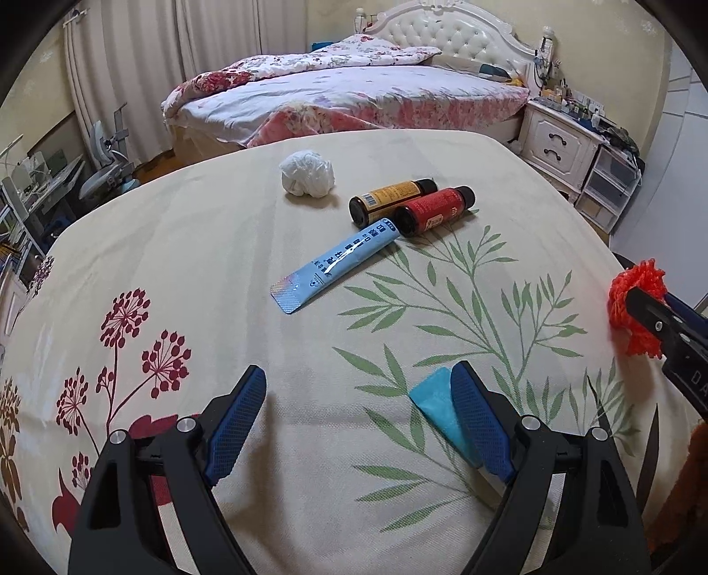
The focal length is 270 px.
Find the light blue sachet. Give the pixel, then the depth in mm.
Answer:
(336, 264), 161 mm

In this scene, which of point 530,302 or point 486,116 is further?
point 486,116

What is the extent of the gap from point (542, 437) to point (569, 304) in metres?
0.133

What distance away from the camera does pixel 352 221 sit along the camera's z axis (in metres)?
0.197

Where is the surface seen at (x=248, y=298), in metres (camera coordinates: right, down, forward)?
(-0.067, 0.001, 0.157)

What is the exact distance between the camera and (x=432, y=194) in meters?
0.182

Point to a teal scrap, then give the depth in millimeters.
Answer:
(436, 405), 114 millimeters

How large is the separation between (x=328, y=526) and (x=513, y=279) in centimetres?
17.9

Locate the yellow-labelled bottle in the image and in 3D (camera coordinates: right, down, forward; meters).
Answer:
(390, 200), at (0.023, -0.067, 0.180)

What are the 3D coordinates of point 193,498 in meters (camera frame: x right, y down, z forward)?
(-0.039, 0.047, 0.042)

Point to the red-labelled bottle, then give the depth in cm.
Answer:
(436, 211), 17.5 cm

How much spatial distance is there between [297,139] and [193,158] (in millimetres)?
1511

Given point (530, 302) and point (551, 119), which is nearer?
point (530, 302)

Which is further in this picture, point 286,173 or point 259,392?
point 286,173

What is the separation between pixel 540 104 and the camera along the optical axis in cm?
107.5

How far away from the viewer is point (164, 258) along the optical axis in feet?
0.597

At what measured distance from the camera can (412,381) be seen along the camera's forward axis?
0.410 feet

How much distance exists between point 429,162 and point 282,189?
0.507 ft

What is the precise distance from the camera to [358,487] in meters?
0.096

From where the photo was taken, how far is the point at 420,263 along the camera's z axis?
0.171m

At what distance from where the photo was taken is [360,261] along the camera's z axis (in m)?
0.166
